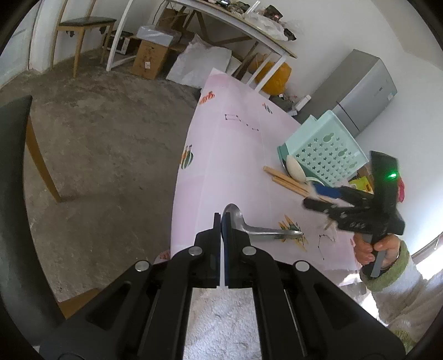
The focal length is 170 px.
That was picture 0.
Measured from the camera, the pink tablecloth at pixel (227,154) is 9.2 inches away.
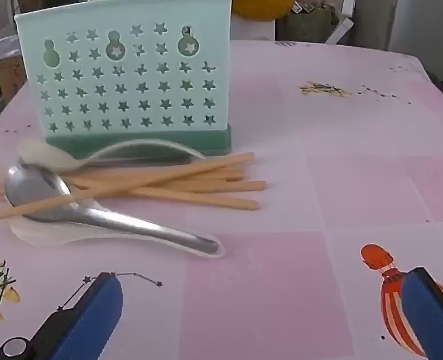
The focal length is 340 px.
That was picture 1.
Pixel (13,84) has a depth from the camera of 49.2 inches.
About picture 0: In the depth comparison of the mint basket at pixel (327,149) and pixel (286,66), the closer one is the mint basket at pixel (327,149).
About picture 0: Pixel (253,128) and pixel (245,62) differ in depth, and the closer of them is pixel (253,128).
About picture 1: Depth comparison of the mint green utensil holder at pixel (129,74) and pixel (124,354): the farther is the mint green utensil holder at pixel (129,74).
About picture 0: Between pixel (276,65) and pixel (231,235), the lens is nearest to pixel (231,235).
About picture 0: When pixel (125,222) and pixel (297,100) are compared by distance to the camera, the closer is pixel (125,222).
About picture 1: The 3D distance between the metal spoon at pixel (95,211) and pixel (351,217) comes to 7.6 inches.
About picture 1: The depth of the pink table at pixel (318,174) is 11.1 inches.
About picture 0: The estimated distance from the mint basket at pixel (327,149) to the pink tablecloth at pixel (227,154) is 7.7 inches.
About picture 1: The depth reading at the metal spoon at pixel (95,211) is 9.8 inches.
